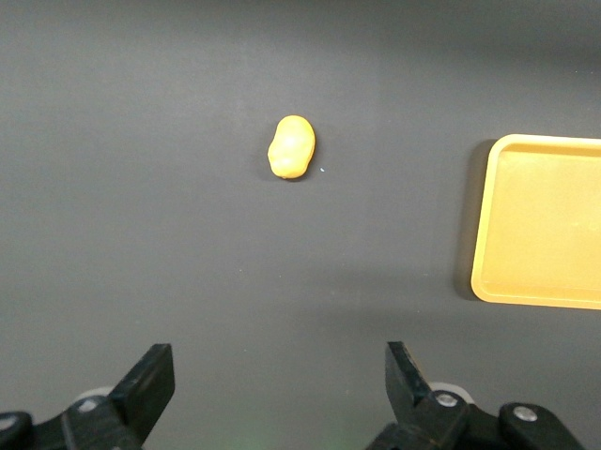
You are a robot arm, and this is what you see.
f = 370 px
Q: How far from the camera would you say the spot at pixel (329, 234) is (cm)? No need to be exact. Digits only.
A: 59
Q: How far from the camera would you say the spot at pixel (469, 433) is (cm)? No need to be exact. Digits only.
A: 10
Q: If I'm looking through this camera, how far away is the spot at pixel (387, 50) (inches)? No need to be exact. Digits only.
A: 21
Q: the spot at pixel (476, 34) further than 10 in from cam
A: Yes.
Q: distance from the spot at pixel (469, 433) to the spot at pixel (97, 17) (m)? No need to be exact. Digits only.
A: 0.69
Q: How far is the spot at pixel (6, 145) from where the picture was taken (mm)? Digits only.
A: 588
